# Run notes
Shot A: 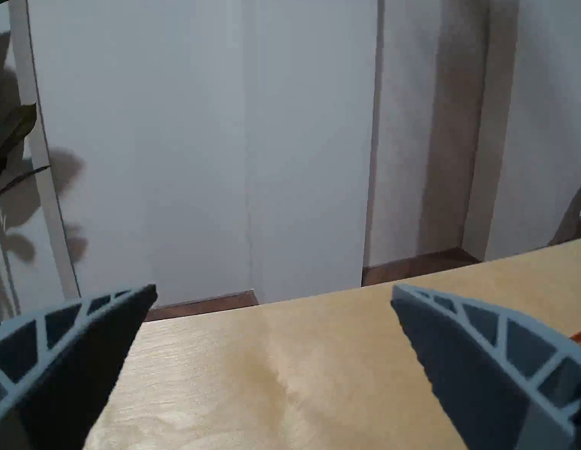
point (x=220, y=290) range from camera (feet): 6.0
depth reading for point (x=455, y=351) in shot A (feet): 0.3
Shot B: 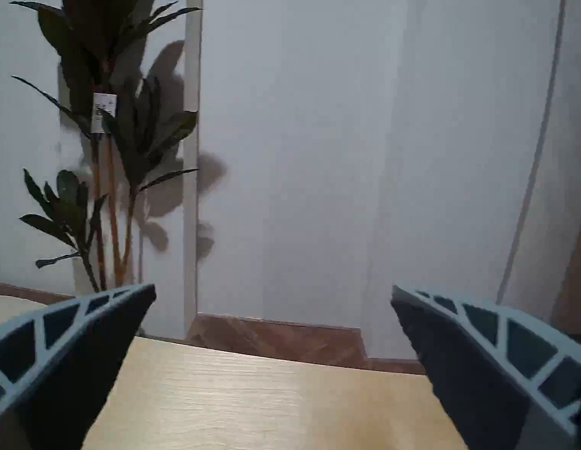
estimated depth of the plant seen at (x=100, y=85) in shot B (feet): 3.6
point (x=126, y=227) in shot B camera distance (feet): 4.4
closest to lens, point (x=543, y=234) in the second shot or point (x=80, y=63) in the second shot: point (x=80, y=63) in the second shot
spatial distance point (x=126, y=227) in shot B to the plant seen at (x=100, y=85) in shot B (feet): 1.7
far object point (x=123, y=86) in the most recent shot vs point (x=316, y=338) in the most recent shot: point (x=316, y=338) in the most recent shot
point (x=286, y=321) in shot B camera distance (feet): 6.1
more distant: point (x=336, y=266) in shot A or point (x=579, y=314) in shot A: point (x=336, y=266) in shot A
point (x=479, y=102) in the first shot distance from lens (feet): 6.3
